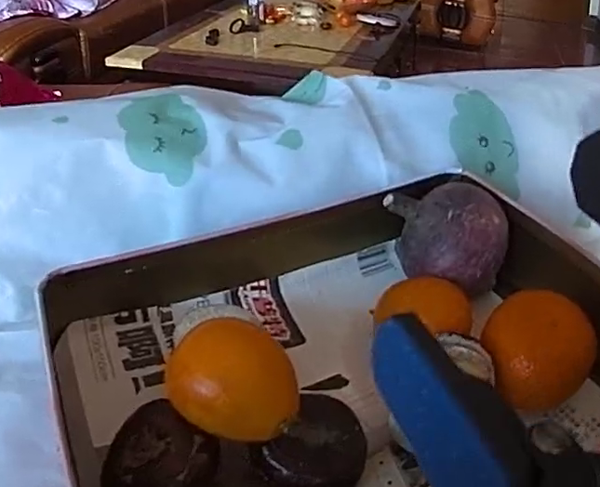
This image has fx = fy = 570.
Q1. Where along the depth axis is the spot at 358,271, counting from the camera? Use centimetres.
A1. About 26.8 centimetres.

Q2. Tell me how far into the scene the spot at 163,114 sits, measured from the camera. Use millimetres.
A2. It's roughly 281 millimetres from the lens.

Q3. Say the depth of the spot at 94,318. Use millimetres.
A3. 216 millimetres, roughly.

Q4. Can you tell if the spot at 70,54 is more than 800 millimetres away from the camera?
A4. Yep

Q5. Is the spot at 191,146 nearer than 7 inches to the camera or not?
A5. Nope

